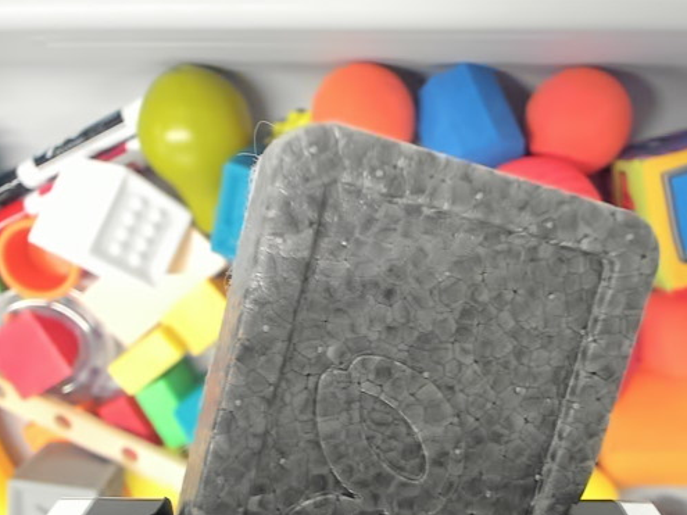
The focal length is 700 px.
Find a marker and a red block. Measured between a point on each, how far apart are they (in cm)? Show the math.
Marker: pixel (115, 129), depth ≈ 43.5 cm
Red block: pixel (32, 349), depth ≈ 45.2 cm
Gap across the image ≈ 14.8 cm
Depth gap = 45.2 - 43.5 = 1.7 cm
Straight-line distance = √(gap across the image² + depth gap²) = √(14.8² + 1.7²) = 14.9 cm
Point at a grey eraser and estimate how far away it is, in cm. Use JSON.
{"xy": [433, 317], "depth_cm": 9.9}
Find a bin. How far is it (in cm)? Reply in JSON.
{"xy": [25, 68], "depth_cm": 43.5}
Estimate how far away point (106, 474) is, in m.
0.463
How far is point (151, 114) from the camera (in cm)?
39.2
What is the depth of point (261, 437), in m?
0.098
